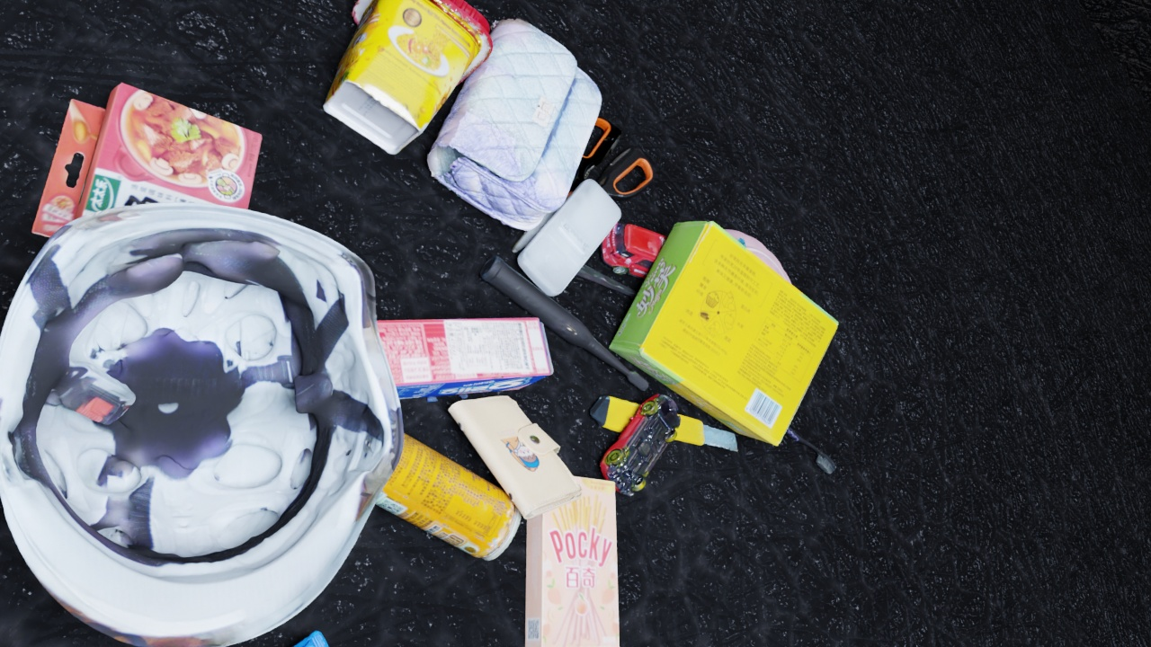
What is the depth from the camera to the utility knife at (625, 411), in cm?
85.7
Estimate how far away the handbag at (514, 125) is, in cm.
81.2
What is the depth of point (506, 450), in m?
0.693
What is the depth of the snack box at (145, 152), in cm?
59.9
